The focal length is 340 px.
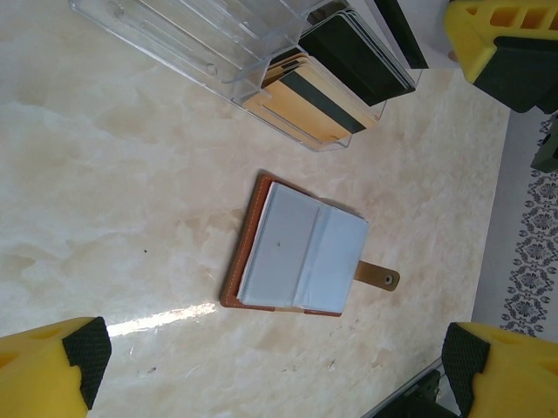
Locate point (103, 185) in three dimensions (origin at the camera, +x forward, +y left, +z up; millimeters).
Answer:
(189, 94, 14)

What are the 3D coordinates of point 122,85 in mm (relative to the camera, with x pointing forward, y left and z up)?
(186, 83, 69)

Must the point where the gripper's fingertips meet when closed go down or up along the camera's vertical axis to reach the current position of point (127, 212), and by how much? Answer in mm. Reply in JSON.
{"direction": "up", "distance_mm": 34}

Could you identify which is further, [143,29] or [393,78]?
[393,78]

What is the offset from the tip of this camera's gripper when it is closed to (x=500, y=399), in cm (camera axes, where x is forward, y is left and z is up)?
(-2.2, -4.7, -0.6)

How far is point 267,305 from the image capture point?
276mm

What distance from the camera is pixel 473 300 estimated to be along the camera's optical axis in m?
0.681

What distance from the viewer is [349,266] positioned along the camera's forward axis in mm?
342

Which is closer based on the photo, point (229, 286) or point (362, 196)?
point (229, 286)

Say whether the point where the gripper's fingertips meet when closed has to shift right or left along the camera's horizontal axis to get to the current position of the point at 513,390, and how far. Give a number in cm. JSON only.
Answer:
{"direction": "right", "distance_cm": 4.8}

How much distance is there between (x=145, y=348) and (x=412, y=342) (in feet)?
1.397

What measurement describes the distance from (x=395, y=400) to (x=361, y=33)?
50.0cm

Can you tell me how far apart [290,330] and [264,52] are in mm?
235

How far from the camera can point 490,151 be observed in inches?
23.41

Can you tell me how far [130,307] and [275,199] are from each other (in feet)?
0.409

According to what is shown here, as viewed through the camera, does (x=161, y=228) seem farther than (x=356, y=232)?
No

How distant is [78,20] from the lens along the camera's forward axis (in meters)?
0.168

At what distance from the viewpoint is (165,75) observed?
20.1cm

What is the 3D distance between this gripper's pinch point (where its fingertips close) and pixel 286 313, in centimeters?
22.3

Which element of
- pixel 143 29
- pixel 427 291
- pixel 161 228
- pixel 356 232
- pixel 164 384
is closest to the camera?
pixel 143 29

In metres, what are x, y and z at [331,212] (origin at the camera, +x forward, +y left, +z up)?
(0.310, -0.053, -0.001)

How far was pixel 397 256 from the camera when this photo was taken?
430 mm

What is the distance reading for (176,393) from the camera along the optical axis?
245 mm

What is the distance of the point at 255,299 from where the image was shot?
266mm

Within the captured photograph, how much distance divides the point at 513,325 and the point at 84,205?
0.812 metres

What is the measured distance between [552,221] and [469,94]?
341 millimetres

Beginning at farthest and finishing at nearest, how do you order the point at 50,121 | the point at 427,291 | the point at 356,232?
the point at 427,291, the point at 356,232, the point at 50,121
